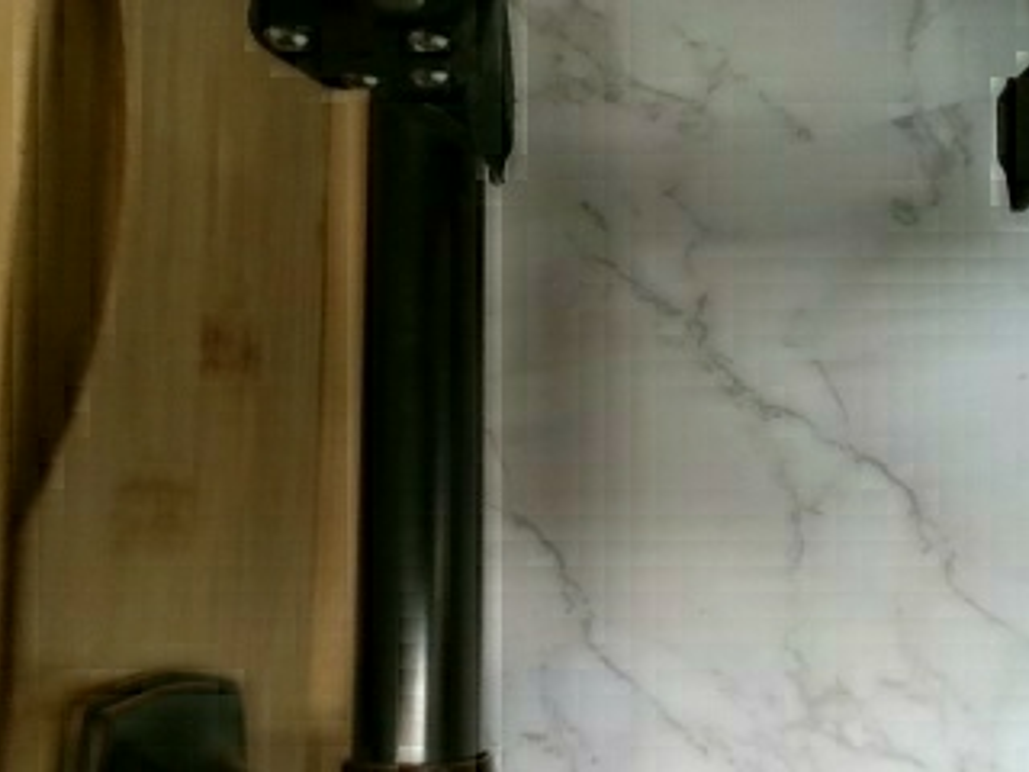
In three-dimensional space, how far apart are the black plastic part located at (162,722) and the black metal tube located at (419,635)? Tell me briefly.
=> Just about 4.6 cm.
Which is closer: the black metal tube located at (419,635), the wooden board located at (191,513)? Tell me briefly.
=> Should be the black metal tube.
